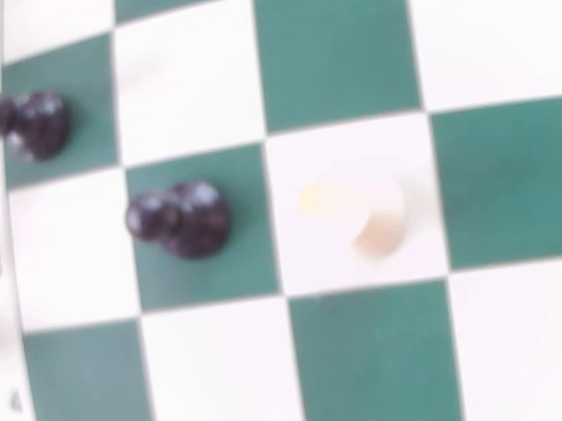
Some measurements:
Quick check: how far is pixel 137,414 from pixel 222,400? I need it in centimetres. Approx. 2.4cm.
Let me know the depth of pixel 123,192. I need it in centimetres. Approx. 20.7cm.
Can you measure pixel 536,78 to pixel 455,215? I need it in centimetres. Approx. 3.6cm.
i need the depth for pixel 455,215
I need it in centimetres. Approx. 18.4cm.
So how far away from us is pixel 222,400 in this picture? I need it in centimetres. Approx. 19.7cm.
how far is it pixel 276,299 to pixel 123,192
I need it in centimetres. Approx. 4.8cm.
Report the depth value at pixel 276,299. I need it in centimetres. Approx. 19.5cm.
